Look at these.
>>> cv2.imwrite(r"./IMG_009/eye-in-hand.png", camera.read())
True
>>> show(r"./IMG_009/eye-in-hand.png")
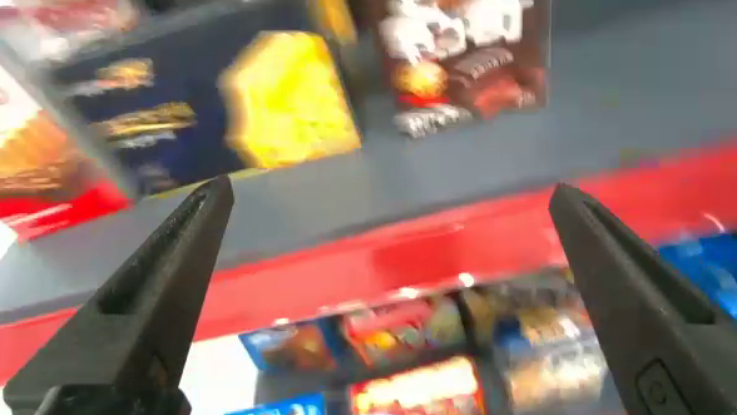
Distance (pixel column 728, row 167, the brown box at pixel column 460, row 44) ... 14.4 cm.
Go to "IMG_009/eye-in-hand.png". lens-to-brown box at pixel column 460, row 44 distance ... 21.9 cm.
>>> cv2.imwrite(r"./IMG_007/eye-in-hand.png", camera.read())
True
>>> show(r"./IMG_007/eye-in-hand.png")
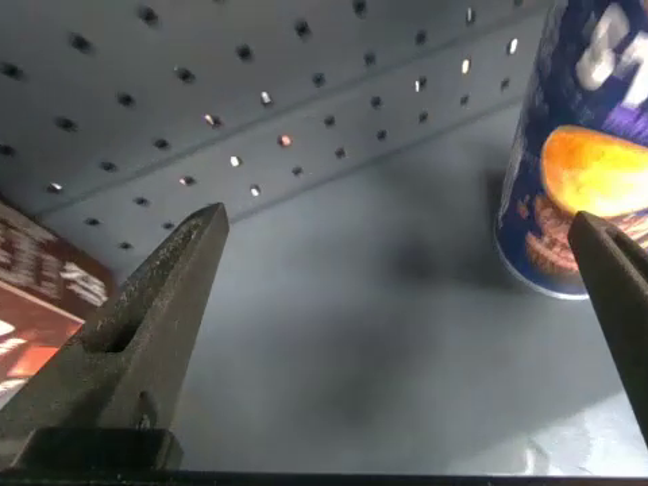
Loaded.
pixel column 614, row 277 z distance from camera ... 9.7 cm.
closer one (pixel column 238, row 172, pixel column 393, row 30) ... Pixel column 393, row 30.
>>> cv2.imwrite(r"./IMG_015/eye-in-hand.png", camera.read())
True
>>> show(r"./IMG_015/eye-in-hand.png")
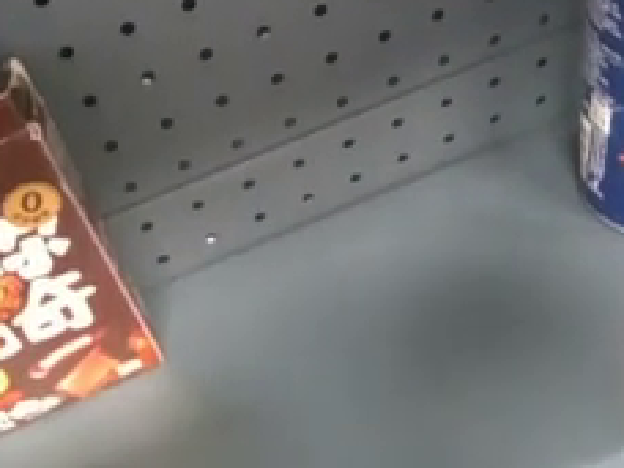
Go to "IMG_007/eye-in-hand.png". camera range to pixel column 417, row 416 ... 17.9 cm.
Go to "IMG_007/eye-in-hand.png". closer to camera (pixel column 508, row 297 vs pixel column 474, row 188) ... Pixel column 508, row 297.
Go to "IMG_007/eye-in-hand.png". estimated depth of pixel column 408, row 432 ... 17.6 cm.
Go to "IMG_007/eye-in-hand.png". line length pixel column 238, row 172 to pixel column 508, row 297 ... 14.4 cm.
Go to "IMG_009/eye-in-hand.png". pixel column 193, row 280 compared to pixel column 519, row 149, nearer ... Pixel column 193, row 280.
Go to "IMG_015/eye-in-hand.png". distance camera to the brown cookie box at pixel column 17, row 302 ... 34.0 cm.
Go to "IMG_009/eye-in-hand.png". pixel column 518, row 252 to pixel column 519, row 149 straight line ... 5.7 cm.
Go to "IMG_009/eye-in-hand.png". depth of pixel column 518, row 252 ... 21.8 cm.
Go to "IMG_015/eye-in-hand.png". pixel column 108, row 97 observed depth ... 34.7 cm.
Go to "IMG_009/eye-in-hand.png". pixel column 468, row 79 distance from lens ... 23.4 cm.
